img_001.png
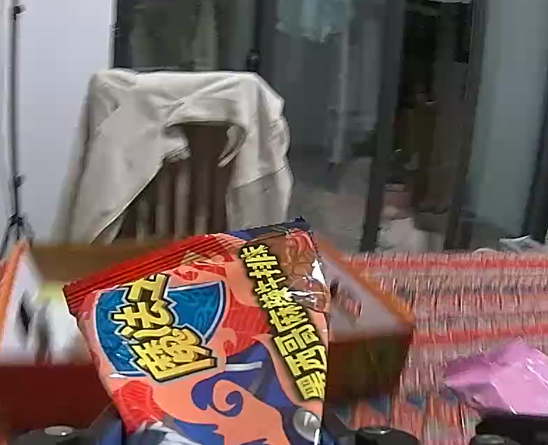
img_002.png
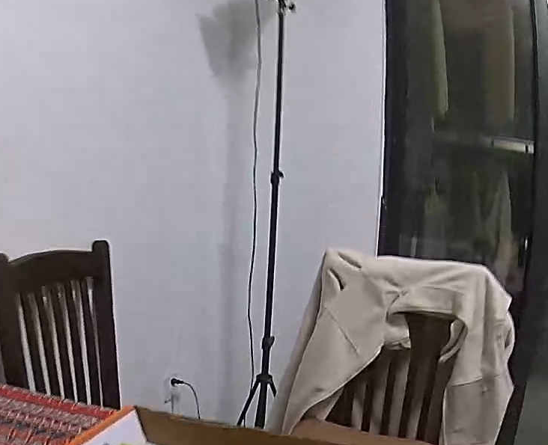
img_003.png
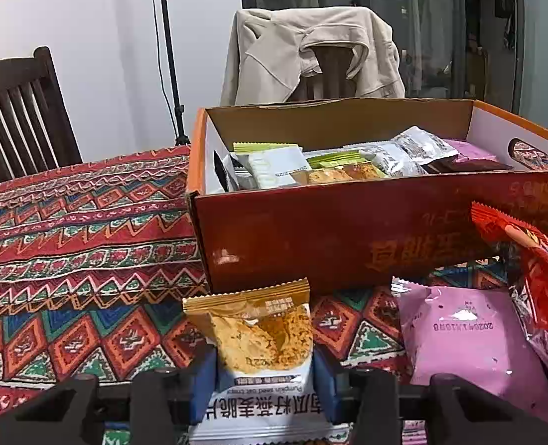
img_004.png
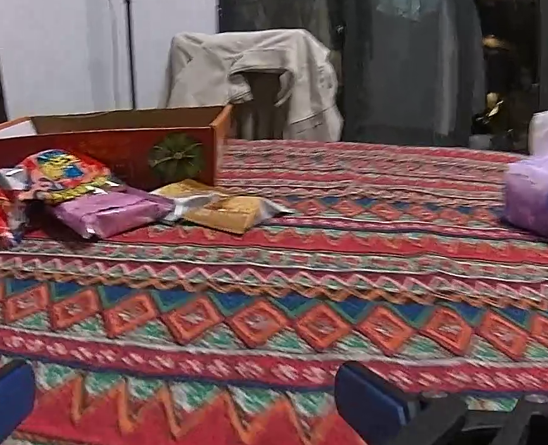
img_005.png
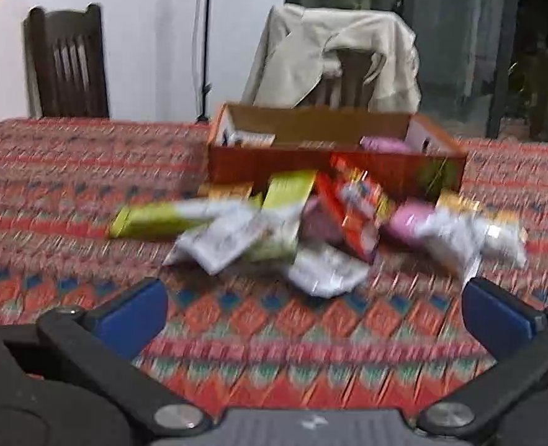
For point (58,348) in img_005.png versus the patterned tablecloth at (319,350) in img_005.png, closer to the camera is point (58,348) in img_005.png.
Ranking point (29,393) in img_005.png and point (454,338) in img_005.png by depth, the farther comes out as point (454,338) in img_005.png.
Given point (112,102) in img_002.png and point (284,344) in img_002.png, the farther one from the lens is point (284,344) in img_002.png.
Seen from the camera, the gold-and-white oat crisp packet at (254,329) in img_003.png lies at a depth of 0.14m.
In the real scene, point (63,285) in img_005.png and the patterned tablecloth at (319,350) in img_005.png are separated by 0.23m, point to point.
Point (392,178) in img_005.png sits 0.56m from the camera.
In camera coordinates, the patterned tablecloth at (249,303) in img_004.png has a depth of 0.27m.
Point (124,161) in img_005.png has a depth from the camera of 0.66m.
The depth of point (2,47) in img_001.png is 1.51m.
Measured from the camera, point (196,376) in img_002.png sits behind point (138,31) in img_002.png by 0.43m.
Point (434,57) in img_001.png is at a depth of 3.66m.
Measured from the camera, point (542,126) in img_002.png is 1.89m away.
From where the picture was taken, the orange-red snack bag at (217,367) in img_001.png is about 0.12m away.
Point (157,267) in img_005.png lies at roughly 0.42m from the camera.
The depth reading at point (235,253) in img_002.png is 2.13m.
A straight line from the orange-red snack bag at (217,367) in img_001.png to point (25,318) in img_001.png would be 0.36m long.
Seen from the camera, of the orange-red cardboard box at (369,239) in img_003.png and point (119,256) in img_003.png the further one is point (119,256) in img_003.png.
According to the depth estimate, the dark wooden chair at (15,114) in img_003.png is 0.67m from the camera.
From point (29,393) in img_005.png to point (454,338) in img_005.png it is 0.33m.
